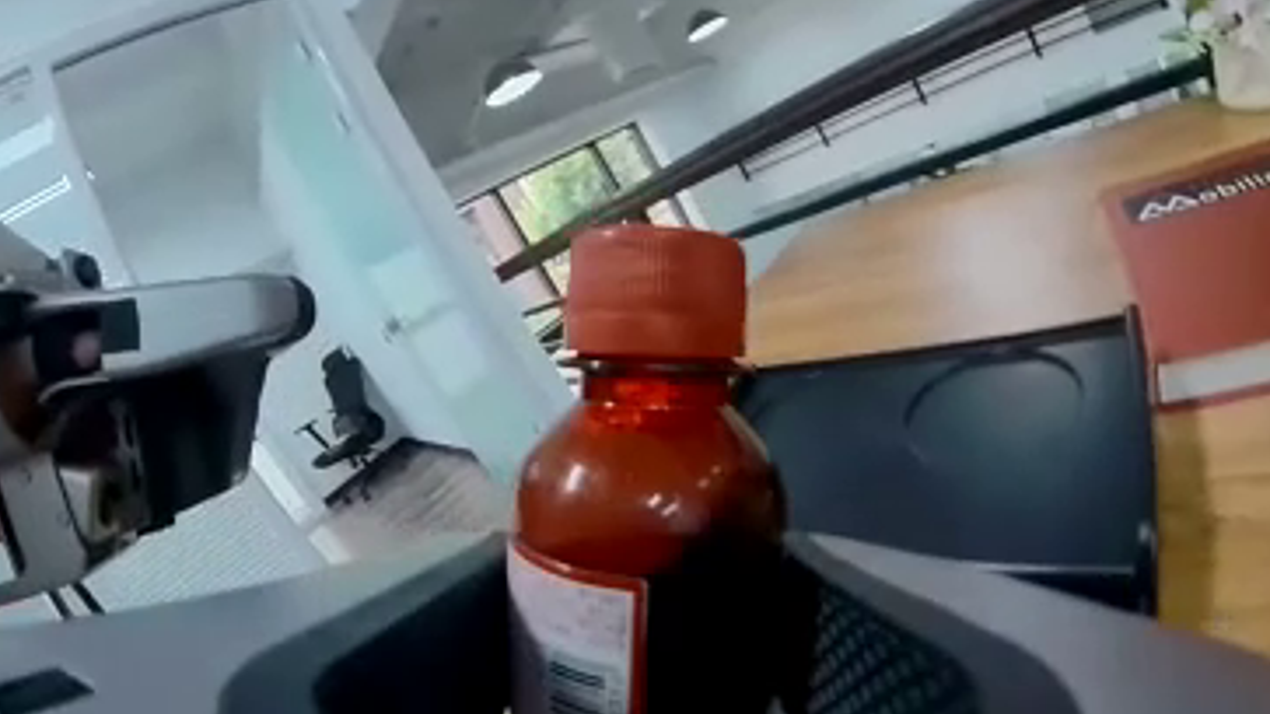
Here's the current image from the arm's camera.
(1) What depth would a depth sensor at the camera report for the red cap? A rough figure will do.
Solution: 8 centimetres from the camera.
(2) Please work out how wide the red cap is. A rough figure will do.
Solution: I'd put it at 3 centimetres.
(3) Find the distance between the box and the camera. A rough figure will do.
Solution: Maybe 21 centimetres.
